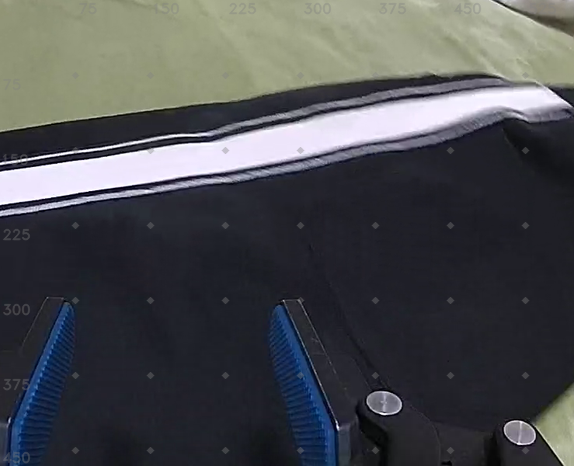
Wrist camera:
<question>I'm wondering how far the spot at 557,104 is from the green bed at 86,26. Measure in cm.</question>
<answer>about 43.4 cm</answer>
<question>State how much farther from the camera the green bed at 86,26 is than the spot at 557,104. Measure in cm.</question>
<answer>about 8.9 cm</answer>
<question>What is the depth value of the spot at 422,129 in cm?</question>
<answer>about 32.2 cm</answer>
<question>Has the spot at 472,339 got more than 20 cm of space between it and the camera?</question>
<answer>yes</answer>
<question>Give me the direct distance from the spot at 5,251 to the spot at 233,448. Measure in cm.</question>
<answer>about 16.2 cm</answer>
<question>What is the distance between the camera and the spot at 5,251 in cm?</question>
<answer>about 23.2 cm</answer>
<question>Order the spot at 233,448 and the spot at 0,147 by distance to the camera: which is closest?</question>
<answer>the spot at 233,448</answer>
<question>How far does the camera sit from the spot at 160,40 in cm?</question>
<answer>about 40.6 cm</answer>
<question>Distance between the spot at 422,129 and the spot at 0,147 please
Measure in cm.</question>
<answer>about 28.9 cm</answer>
